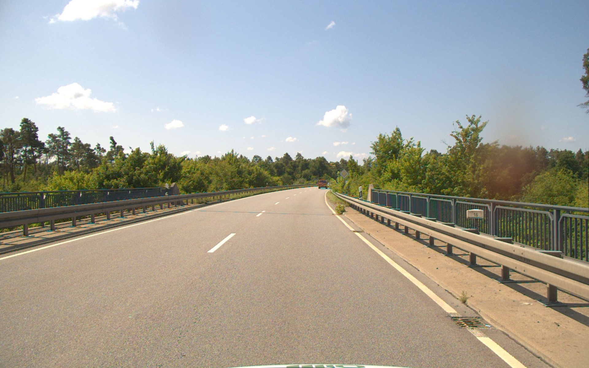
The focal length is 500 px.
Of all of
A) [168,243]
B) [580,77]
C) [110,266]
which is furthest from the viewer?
[580,77]

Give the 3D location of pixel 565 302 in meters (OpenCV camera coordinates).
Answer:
(3.16, 1.38, 5.89)

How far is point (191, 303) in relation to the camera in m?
6.25

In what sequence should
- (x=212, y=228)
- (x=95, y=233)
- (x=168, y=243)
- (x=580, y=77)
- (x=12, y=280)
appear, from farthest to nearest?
(x=580, y=77)
(x=212, y=228)
(x=95, y=233)
(x=168, y=243)
(x=12, y=280)

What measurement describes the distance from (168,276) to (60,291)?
5.45ft

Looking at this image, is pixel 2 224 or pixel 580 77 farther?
pixel 580 77

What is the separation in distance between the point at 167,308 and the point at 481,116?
28.8 m

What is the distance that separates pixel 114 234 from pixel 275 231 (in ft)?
15.7

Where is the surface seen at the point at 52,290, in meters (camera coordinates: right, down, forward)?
(-3.41, 1.44, 6.85)

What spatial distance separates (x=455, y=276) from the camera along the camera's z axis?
25.9ft

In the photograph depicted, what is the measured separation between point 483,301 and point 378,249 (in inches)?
219

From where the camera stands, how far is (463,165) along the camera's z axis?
103ft

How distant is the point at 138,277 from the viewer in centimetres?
788

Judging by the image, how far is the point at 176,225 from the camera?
1735 cm

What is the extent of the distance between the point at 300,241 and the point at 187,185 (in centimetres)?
3929

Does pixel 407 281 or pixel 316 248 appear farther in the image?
pixel 316 248

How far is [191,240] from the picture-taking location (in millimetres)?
12915

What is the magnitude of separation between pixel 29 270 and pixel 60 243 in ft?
11.9

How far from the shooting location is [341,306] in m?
6.16

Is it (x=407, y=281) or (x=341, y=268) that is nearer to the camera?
(x=407, y=281)

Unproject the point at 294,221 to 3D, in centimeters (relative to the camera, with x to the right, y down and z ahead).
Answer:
(-21, 156, 2006)

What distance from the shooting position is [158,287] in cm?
724

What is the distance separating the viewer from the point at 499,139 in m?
30.7
